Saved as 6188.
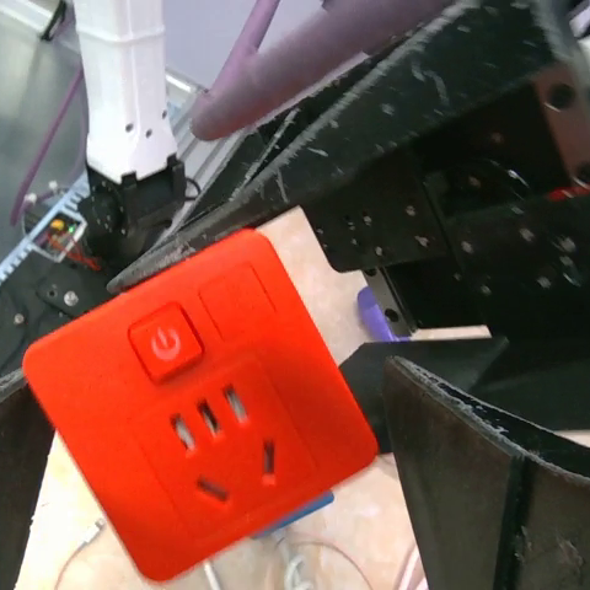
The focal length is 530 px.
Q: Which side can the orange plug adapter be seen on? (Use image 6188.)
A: left
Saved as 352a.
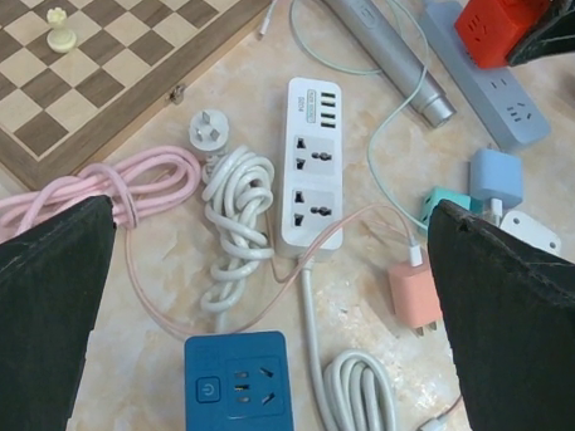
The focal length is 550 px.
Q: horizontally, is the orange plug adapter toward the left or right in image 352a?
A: right
